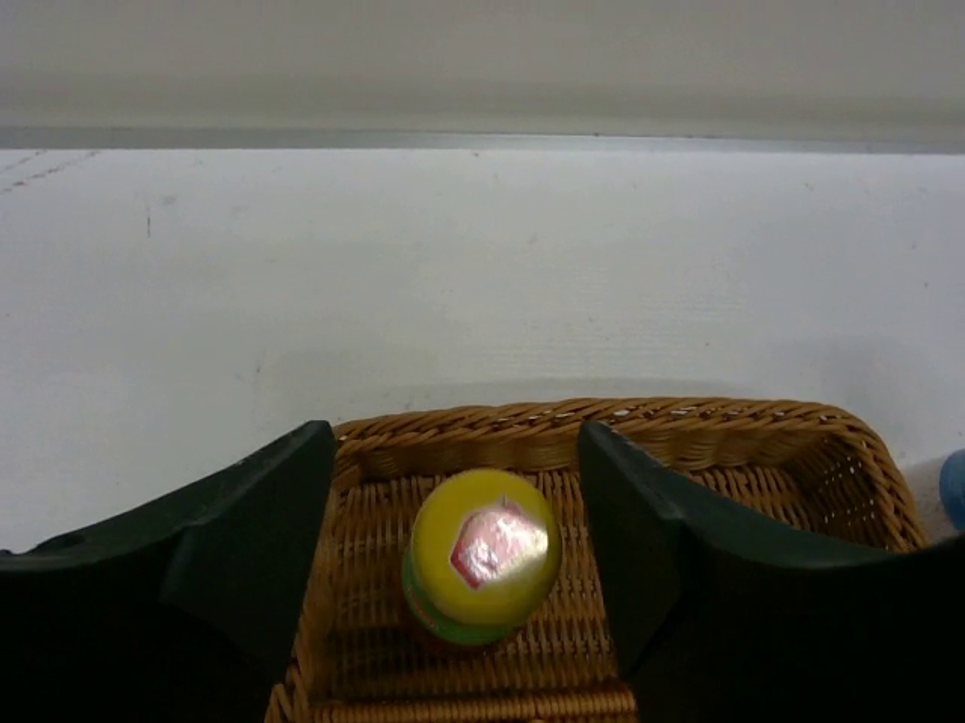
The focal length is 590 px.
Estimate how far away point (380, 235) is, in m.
0.394
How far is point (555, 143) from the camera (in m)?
0.435
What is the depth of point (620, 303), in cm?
38.3
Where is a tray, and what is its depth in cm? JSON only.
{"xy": [805, 463], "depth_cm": 31.7}
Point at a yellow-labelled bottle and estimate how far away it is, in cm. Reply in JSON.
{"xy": [480, 564], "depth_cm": 12.4}
